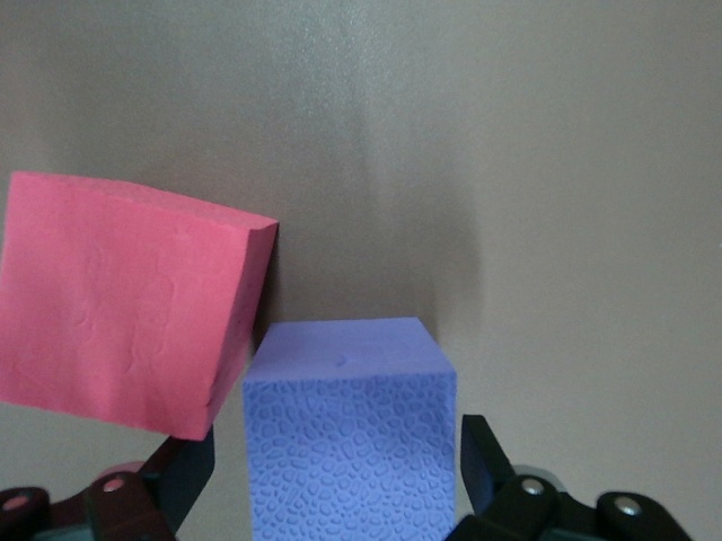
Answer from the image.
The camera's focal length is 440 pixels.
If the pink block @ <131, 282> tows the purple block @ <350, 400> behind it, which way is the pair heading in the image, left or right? Left
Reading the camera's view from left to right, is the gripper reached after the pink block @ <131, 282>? Yes
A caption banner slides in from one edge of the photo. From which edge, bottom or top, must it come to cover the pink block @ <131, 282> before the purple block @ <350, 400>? Top
